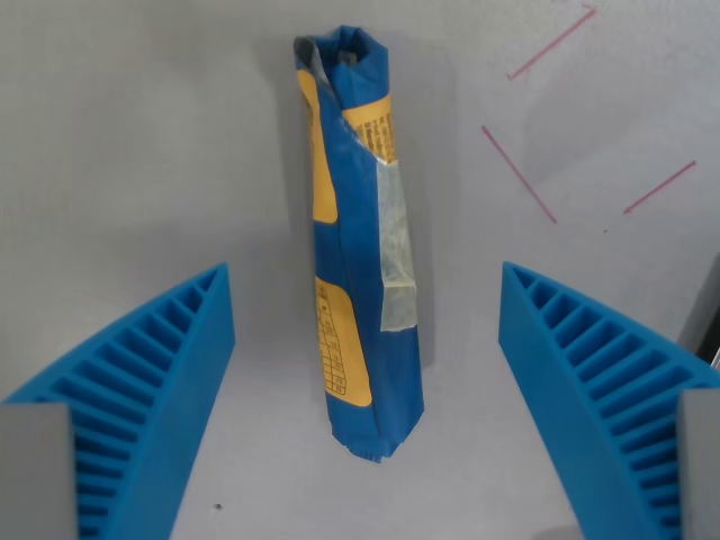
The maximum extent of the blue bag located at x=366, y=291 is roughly 15 cm.
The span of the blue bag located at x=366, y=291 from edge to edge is 3 cm.
